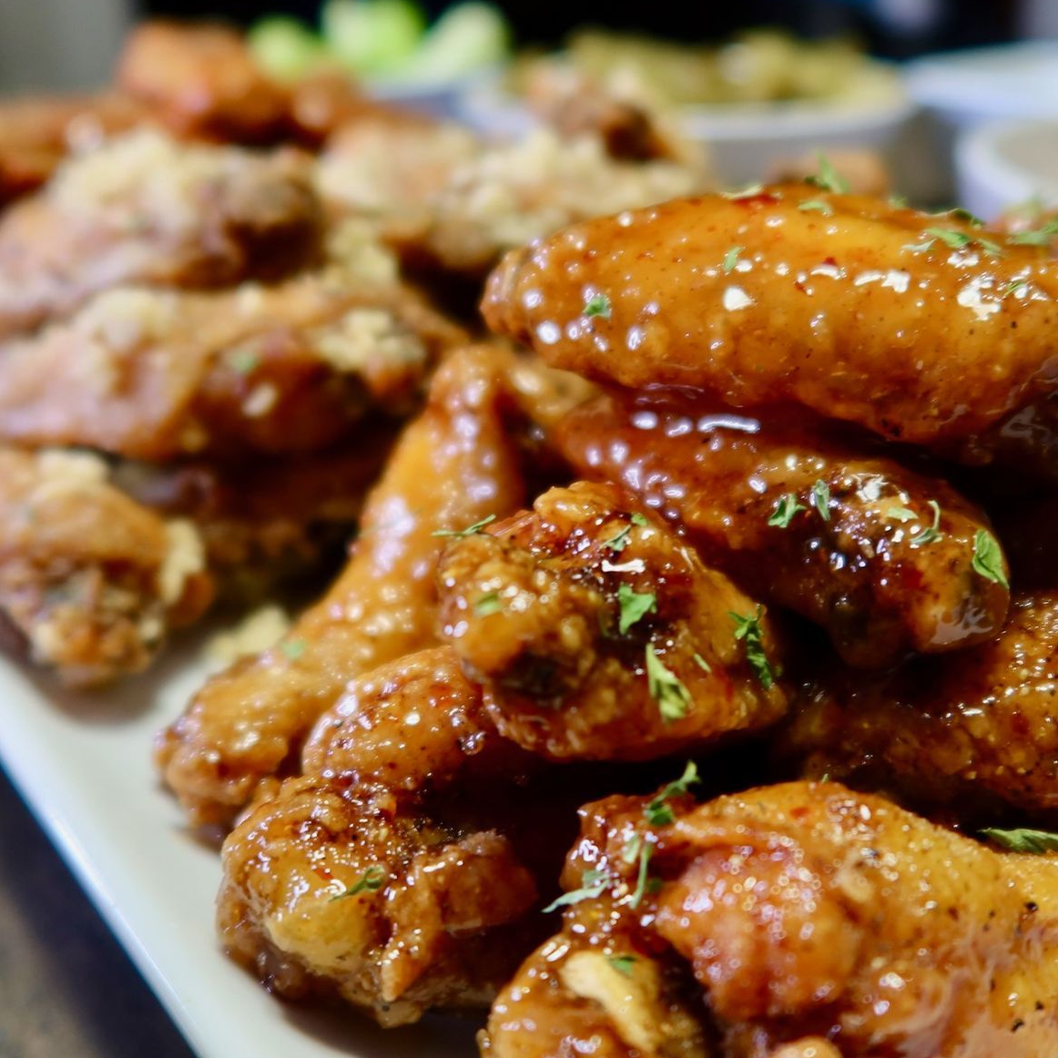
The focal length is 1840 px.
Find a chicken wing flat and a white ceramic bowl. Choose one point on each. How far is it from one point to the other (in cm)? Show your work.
Chicken wing flat: pixel (866, 328), depth ≈ 23.2 cm
White ceramic bowl: pixel (738, 130), depth ≈ 49.4 cm
Offset across the image ≈ 8.1 cm
Depth offset = 49.4 − 23.2 = 26.2 cm
Total distance = √(offset across the image² + depth offset²) = √(8.1² + 26.2²) = 27.4 cm
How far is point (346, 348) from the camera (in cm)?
30.6
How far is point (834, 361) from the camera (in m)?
0.233
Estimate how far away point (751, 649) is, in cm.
23.2
